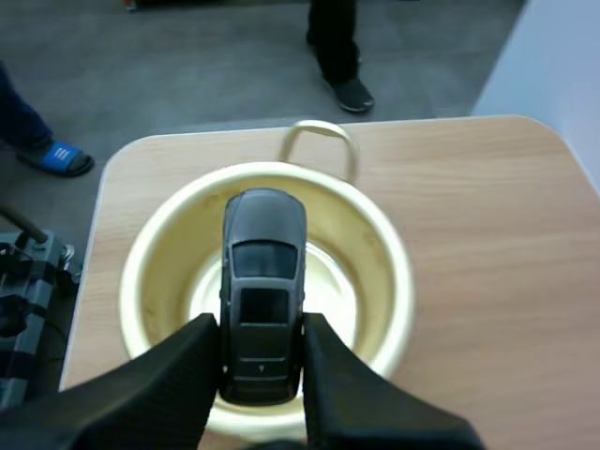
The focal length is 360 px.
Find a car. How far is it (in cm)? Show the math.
Pixel: (262, 281)
Edges: (258, 405), (265, 188)
Size in the image = √((265 − 258)² + (405 − 188)²) = 217 px
True size ≈ 6.6 cm
Depth = focal length × true size ÷ size in the image = 360 × 6.6 ÷ 217 = 10.9 cm
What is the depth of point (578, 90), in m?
0.361
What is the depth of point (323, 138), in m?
0.352
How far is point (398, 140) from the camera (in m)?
0.353
